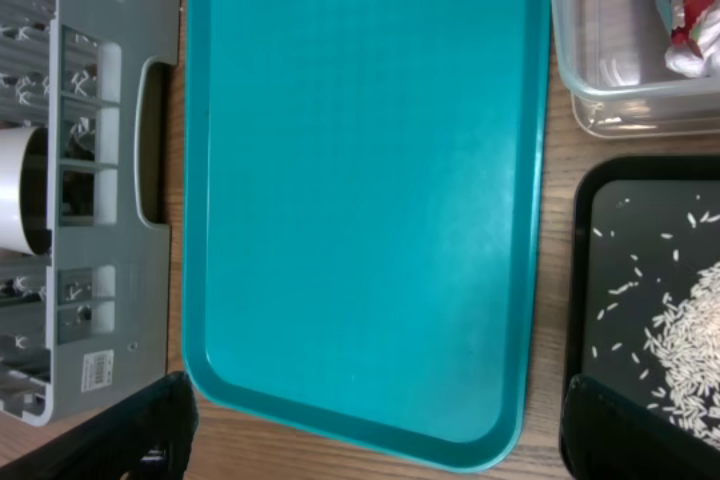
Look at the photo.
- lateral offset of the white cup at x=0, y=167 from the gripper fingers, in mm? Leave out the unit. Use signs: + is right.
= -306
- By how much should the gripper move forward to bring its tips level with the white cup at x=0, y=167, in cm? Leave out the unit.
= 26.5
